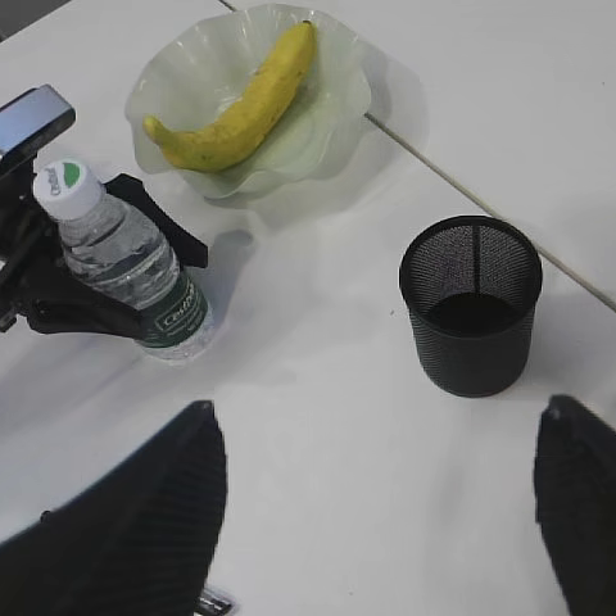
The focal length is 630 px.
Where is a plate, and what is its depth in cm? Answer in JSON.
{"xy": [194, 93], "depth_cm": 60.5}
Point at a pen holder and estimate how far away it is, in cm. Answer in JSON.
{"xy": [470, 306], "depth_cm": 46.6}
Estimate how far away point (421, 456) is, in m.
0.423
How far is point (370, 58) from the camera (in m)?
0.631
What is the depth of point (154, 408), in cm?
47.1
